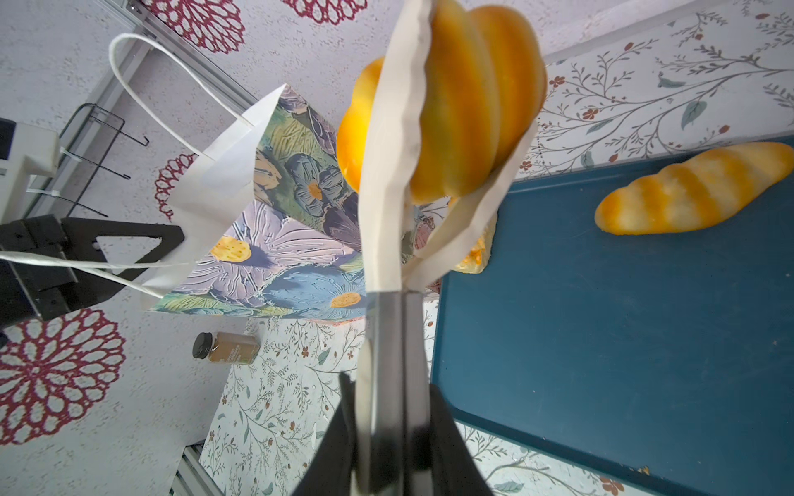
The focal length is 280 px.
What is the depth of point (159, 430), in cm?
56.8
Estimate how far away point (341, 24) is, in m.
0.480
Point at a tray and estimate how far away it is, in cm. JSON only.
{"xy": [613, 354], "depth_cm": 24.9}
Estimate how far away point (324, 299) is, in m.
0.302
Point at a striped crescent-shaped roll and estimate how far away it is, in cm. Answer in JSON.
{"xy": [685, 199], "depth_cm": 23.2}
